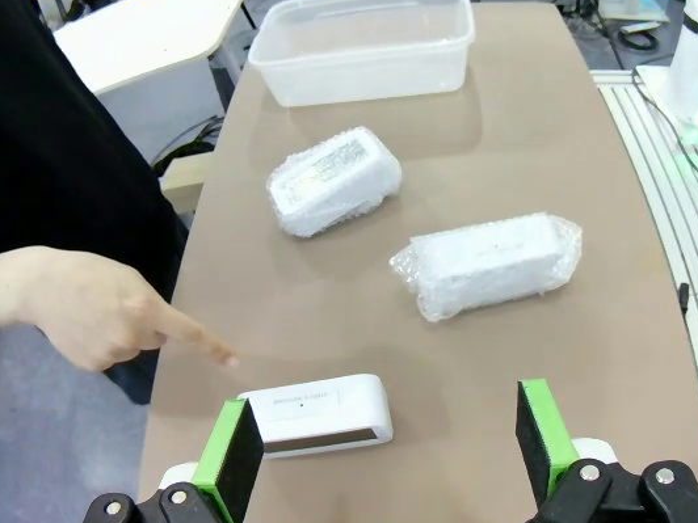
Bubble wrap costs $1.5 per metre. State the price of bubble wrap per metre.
Bubble wrap costs $1.5 per metre.
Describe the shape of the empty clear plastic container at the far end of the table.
It is a rectangular, open-topped tub with rounded corners.
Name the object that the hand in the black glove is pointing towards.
The hand is bare, with no glove; it points towards a white device.
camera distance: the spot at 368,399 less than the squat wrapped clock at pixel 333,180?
yep
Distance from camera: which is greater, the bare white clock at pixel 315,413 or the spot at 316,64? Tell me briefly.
The spot at 316,64, by depth.
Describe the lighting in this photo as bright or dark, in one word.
Bright
